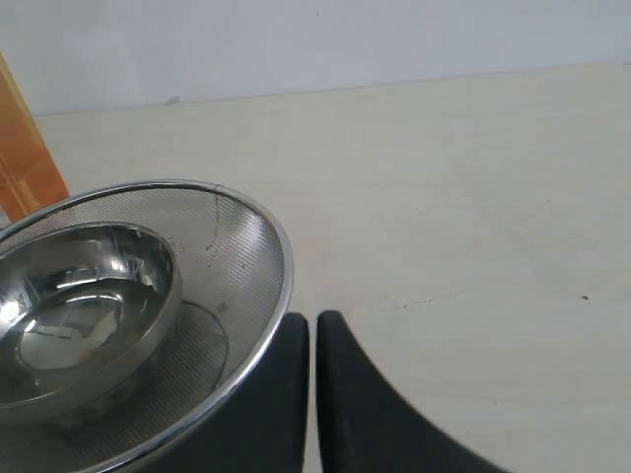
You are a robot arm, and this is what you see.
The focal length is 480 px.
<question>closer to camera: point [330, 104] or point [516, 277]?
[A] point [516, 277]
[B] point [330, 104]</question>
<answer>A</answer>
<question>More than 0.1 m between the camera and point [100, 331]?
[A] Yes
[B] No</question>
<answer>A</answer>
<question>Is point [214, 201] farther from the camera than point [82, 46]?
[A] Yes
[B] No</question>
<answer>B</answer>
